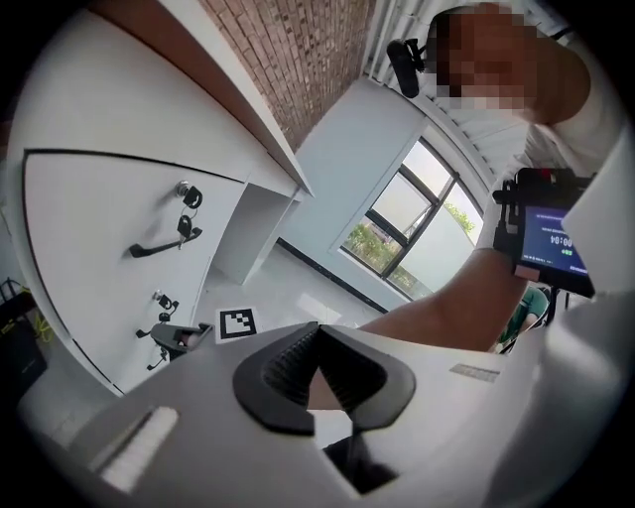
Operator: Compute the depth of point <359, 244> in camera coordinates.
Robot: About 2.2 meters from the camera.
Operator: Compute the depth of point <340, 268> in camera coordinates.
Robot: About 2.1 meters from the camera.
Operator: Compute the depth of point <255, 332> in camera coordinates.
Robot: About 0.2 meters from the camera.
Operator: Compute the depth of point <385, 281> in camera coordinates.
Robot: About 2.4 meters from the camera.
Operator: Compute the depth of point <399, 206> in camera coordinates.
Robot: About 2.1 meters from the camera.
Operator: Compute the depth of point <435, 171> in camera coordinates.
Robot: About 1.9 meters from the camera.
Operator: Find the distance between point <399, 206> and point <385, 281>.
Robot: That's roughly 1.2 meters.
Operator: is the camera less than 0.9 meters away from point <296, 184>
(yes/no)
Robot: yes
